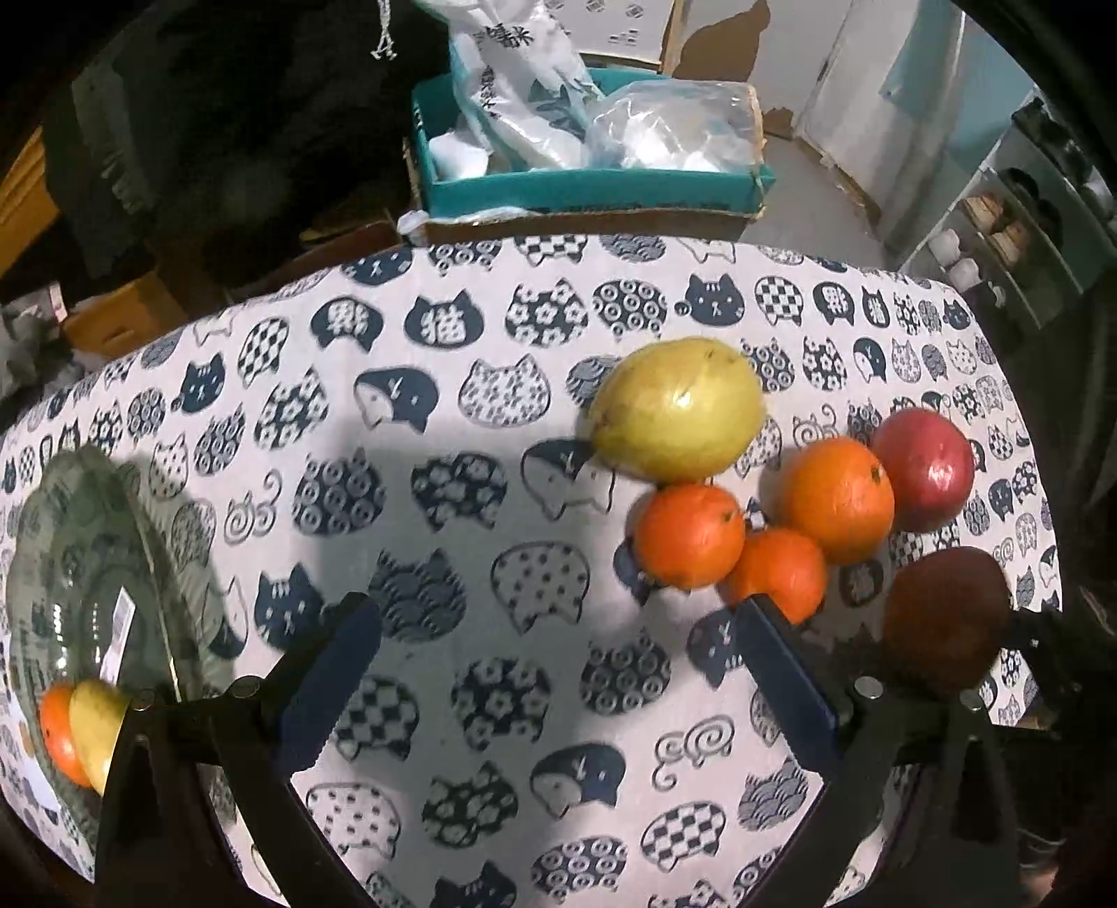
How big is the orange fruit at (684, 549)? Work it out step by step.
Actual span ≈ 4.1 cm
Endpoints: (675, 587), (702, 484)
Span in pixels = √((702 - 675)² + (587 - 484)²) = 106 px
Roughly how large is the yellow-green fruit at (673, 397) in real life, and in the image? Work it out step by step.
Actual span ≈ 5.4 cm
Endpoints: (665, 341), (686, 481)
Span in pixels = √((686 - 665)² + (481 - 341)²) = 142 px
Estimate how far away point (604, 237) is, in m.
0.21
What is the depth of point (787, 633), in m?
0.08
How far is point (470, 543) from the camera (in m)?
0.17
